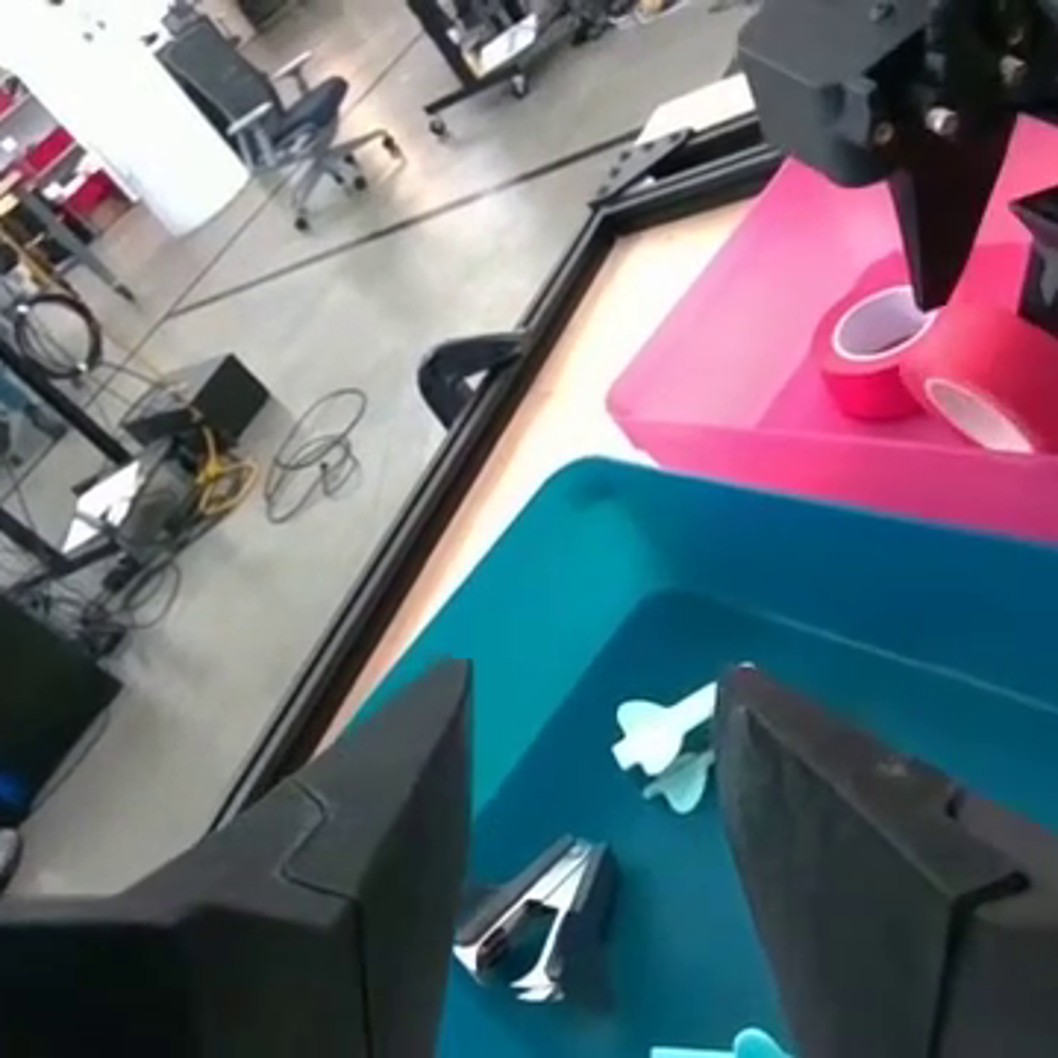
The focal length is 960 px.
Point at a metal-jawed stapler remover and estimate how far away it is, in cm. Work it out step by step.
Position in the image: (530, 938)
Endpoints: (527, 1001), (539, 857)
Size in pixels = √((539 - 527)² + (1001 - 857)²) = 144 px
Physical size ≈ 4.5 cm
Depth = focal length × physical size / size in pixels = 960 × 4.5 / 144 = 30.0 cm
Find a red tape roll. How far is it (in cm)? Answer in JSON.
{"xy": [1000, 380], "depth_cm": 28.4}
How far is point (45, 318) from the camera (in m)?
3.485
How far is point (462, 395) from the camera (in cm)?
59.0
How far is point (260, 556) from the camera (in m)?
2.770
